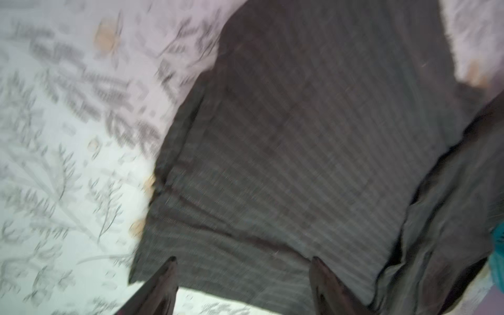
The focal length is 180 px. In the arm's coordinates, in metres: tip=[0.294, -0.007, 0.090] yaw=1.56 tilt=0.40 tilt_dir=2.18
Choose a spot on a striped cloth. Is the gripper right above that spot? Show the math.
Striped cloth: pixel (324, 114)
Spot straight below the gripper: (215, 202)
Error right in the picture: about 0.117 m
Error up in the picture: about 0.076 m
Picture right, in the arm's axes = (cos(yaw), sin(yaw)) = (cos(1.56), sin(1.56)) = (0.011, 1.000)
Picture up, in the arm's axes = (-sin(yaw), cos(yaw)) = (-1.000, 0.011)
Move = error right * picture right + error up * picture up = 0.117 * (0.011, 1.000) + 0.076 * (-1.000, 0.011) = (-0.075, 0.118) m
New position = tip + move = (0.294, -0.007) + (-0.075, 0.118) = (0.219, 0.111) m
Length of the move = sqrt((-0.075)^2 + 0.118^2) = 0.140 m
Lined up (within 0.02 m)? 0.140 >= 0.02, so no
